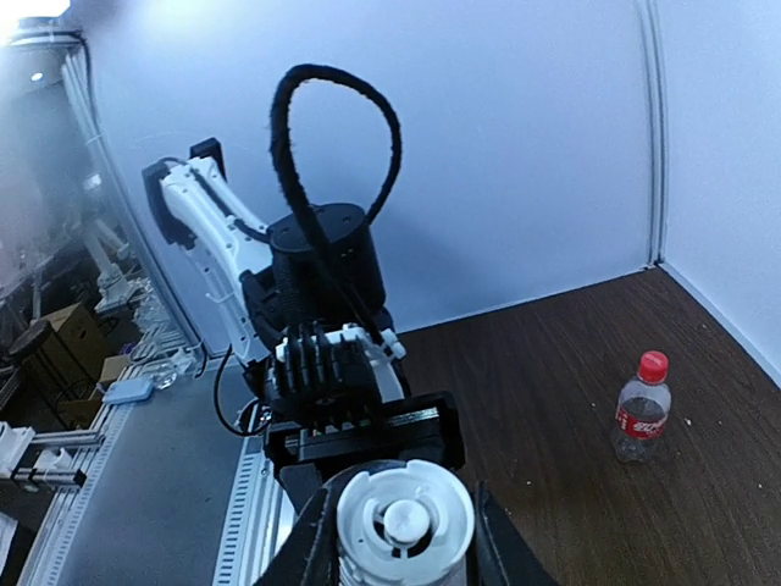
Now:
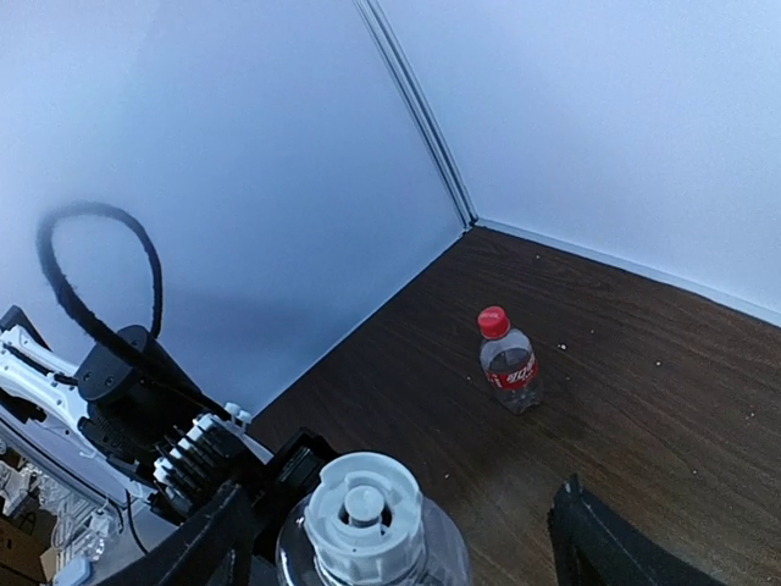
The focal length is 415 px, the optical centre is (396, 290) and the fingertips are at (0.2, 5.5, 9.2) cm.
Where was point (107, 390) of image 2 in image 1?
[302, 248]
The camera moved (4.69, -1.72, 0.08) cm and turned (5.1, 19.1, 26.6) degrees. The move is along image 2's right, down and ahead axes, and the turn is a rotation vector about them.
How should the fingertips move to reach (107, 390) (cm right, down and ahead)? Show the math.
In image 1: (302, 248)
Lens distortion: too large to triangulate
Depth by eye ~ 17.5 cm
Right of the camera ~ -15.0 cm
Down from the camera ~ 5.2 cm
Offset = (right, down, depth) - fingertips = (-15.0, 5.2, 17.5) - (0.2, 5.5, 9.2) = (-15.2, -0.3, 8.3) cm
Is that point where the fingertips would close? no
